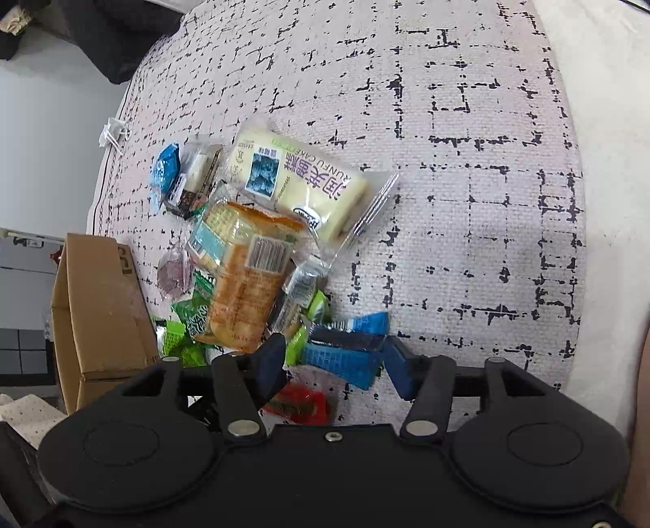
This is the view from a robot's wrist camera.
Input: Which of the spot at pixel <138, 292> and the spot at pixel <127, 206> is the camera farther from?
Output: The spot at pixel <127, 206>
Input: Tell me how far into the scene the spot at pixel <514, 314> sits, measured from the camera.
Output: Roughly 13.8 cm
Input: Which is nearer to us in this shot, the spot at pixel <494, 308> or the spot at pixel <554, 458>?
Output: The spot at pixel <554, 458>
